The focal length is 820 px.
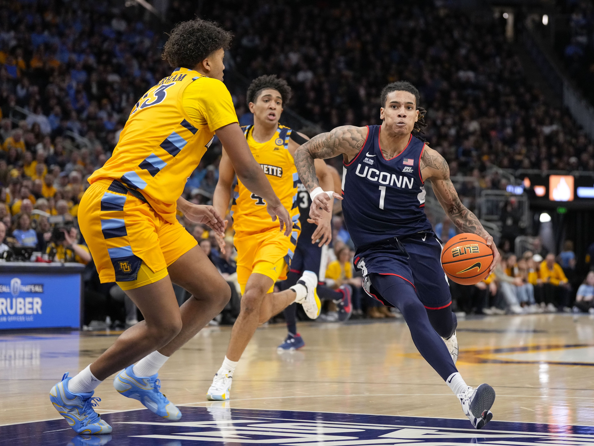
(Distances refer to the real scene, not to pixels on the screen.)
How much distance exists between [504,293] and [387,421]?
14.4 m

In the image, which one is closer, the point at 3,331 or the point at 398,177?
the point at 398,177

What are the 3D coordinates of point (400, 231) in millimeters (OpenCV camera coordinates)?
(654, 56, 5163)

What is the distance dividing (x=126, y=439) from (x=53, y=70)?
594 inches

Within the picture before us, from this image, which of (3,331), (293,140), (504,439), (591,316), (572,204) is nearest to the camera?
(504,439)

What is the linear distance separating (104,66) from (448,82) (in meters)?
12.5

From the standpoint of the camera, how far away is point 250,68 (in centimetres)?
2352

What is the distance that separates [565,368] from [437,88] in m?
19.9

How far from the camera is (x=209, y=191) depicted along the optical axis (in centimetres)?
1639

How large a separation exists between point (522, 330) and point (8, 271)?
7544 millimetres

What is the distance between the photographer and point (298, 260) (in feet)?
28.5

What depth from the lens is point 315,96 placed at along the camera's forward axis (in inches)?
915

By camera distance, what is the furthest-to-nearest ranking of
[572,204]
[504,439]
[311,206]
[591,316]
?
[572,204] > [591,316] > [311,206] > [504,439]

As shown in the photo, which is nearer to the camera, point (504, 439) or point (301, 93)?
point (504, 439)

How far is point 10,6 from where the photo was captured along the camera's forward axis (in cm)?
1908

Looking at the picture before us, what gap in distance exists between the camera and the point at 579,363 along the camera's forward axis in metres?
7.70

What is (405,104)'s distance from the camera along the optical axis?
514 centimetres

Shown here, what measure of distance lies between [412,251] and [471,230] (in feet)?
1.52

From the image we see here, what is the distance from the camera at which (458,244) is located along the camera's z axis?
536 cm

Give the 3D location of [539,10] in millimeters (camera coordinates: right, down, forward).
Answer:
(9436, -8286, 31856)

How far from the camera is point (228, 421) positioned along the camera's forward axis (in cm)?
449

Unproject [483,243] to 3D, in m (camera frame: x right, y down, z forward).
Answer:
(1.21, 0.13, 5.28)

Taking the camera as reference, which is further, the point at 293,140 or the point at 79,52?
the point at 79,52
